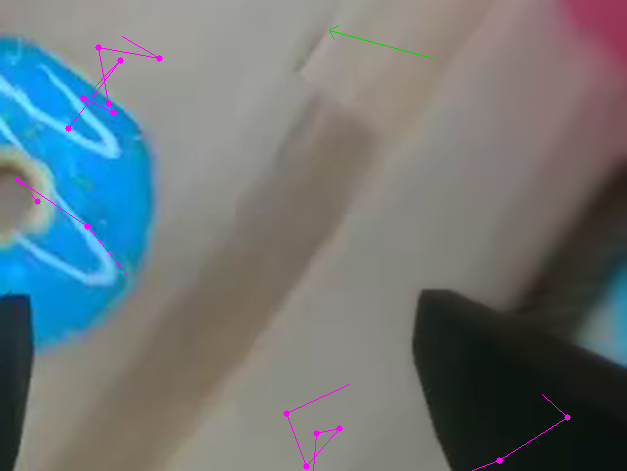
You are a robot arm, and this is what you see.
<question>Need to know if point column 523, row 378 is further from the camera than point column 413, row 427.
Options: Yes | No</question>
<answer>No</answer>
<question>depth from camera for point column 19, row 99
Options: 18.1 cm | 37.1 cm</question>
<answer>18.1 cm</answer>
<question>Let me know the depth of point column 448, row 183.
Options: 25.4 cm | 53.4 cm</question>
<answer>25.4 cm</answer>
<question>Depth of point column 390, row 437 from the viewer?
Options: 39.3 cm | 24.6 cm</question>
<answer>24.6 cm</answer>
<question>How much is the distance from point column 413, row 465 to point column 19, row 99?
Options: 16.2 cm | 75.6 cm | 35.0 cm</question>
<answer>16.2 cm</answer>
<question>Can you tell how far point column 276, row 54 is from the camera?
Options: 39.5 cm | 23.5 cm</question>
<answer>23.5 cm</answer>
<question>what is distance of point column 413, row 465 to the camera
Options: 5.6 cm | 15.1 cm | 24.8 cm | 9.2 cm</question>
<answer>24.8 cm</answer>
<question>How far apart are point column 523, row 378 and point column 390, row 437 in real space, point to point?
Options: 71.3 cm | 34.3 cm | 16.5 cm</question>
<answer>16.5 cm</answer>
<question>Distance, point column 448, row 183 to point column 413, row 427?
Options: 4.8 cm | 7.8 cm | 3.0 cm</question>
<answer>7.8 cm</answer>
